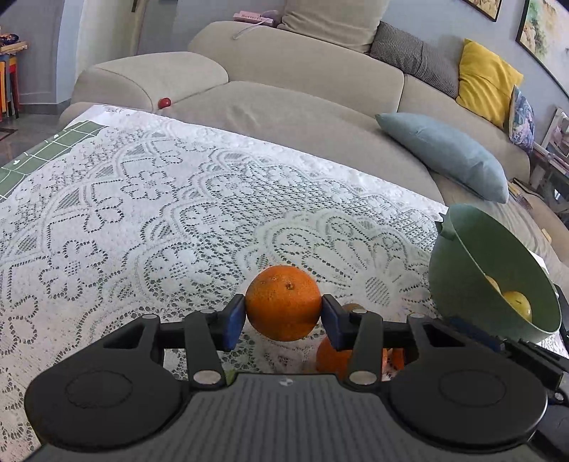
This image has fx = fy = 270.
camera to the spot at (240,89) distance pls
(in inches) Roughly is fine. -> The camera is 28 in from the spot at (240,89).
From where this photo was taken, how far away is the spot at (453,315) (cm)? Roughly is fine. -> I'd say 20 cm.
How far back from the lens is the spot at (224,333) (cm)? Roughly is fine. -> The spot at (224,333) sits about 10 cm away.
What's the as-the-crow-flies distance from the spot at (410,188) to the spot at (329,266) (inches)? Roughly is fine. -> roughly 14 in
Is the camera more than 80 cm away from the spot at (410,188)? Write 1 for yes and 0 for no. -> 0
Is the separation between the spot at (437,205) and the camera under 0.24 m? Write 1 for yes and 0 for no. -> 0
